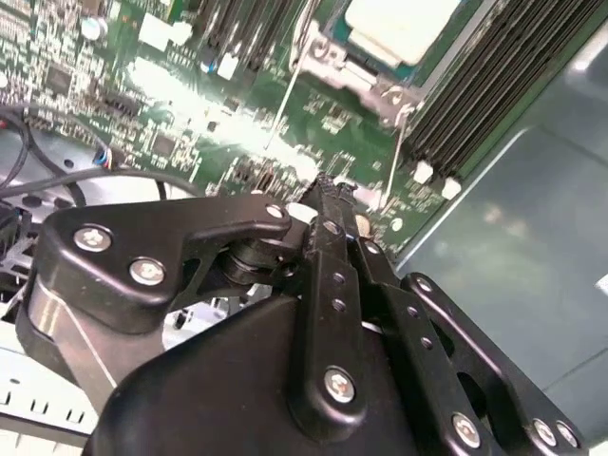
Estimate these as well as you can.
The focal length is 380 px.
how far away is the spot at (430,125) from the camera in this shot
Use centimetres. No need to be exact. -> Roughly 20 cm.
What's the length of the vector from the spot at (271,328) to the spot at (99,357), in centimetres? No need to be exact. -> Roughly 3 cm.
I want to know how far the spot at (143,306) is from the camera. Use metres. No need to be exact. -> Roughly 0.07 m.
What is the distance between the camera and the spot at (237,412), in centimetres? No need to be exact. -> Roughly 6 cm.
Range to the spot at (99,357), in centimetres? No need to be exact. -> Roughly 6 cm.
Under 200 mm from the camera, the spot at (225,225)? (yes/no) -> Yes.
